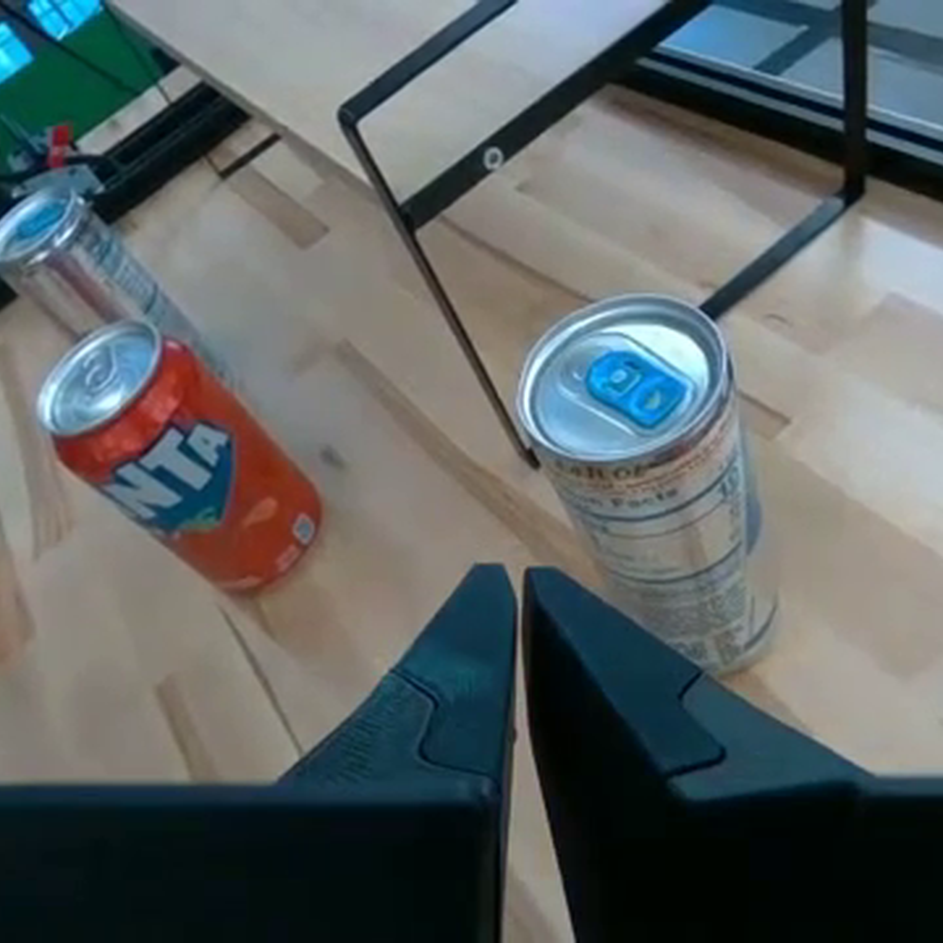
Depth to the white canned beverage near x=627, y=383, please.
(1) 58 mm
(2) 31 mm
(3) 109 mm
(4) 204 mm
4
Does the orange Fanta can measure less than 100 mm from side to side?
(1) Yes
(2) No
1
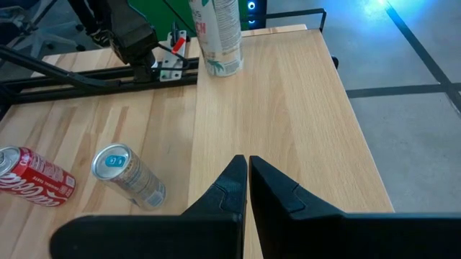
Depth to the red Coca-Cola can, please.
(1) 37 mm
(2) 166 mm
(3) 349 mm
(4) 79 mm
3
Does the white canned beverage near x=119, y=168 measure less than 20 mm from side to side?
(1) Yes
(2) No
2
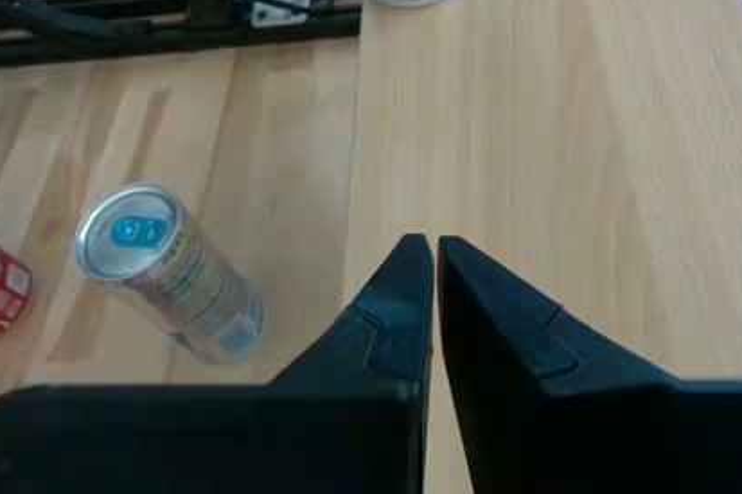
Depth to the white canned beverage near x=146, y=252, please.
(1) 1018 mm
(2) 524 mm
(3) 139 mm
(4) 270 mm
4
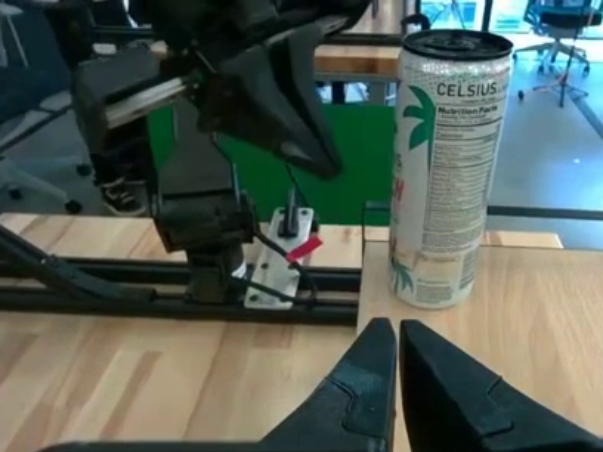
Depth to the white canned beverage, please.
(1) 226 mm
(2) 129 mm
1
